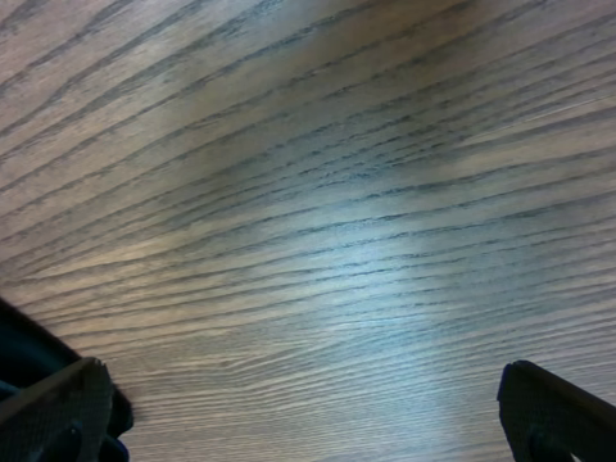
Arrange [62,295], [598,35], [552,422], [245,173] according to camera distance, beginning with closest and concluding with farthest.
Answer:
[552,422], [598,35], [245,173], [62,295]

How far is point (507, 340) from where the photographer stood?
0.558 ft

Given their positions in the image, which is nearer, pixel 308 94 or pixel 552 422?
pixel 552 422

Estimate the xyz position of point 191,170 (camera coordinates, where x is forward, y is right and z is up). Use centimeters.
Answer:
(14.0, -3.9, 2.1)

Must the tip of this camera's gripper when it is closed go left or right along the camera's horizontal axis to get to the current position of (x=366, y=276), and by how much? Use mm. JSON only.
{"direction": "right", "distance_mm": 23}

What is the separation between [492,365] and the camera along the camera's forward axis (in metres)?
0.179

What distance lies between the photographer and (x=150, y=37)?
0.117 m

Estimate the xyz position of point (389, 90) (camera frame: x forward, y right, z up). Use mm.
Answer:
(119, 23, 40)

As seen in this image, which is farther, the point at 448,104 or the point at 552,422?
the point at 448,104

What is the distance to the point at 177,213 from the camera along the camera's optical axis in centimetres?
15.1

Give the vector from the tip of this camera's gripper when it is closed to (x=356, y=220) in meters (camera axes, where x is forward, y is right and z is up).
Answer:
(0.050, 0.018, 0.038)

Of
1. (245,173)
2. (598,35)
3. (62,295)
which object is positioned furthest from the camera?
(62,295)

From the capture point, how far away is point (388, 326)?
0.172 meters

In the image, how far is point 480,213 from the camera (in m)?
0.139

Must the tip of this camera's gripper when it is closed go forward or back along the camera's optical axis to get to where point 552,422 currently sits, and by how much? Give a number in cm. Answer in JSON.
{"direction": "back", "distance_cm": 1.9}

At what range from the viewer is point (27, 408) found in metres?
0.068

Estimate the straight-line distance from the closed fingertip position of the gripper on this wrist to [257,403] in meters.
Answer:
0.132

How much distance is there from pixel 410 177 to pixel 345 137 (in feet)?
0.081

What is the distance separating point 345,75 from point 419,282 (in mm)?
82

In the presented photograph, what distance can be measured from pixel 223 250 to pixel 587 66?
127 mm

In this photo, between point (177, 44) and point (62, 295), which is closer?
point (177, 44)

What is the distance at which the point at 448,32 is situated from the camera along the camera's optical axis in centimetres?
10.9

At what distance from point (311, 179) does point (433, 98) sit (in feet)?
0.146

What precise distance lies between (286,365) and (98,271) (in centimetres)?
9.2

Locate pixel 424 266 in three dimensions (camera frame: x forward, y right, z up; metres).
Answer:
(0.153, 0.043, -0.013)

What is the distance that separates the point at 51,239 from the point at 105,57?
8.1 centimetres

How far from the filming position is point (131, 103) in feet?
0.422
